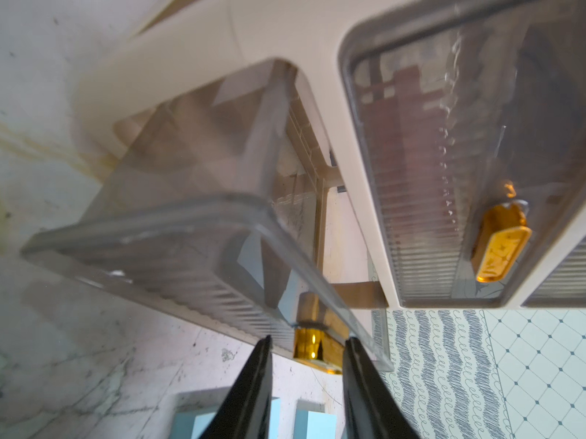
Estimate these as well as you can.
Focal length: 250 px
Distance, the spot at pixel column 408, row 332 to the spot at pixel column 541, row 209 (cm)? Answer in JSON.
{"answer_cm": 65.0}

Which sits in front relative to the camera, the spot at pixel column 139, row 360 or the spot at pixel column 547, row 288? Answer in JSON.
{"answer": "spot at pixel column 139, row 360"}

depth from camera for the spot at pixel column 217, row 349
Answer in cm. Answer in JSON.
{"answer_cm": 13.4}

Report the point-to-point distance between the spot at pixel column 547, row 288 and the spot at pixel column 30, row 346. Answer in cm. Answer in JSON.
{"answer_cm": 22.6}

